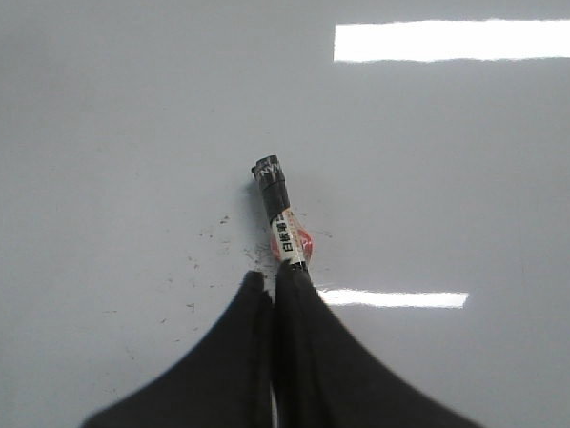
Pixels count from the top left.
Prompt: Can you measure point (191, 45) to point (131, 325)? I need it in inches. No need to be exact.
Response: 9 in

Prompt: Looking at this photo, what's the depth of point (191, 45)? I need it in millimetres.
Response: 383 mm

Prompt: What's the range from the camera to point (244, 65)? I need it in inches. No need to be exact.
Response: 15 in

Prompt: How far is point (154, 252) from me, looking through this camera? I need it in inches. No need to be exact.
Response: 14 in

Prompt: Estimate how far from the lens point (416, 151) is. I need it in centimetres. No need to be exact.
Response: 37 cm

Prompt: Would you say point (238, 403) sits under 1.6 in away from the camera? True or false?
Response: false

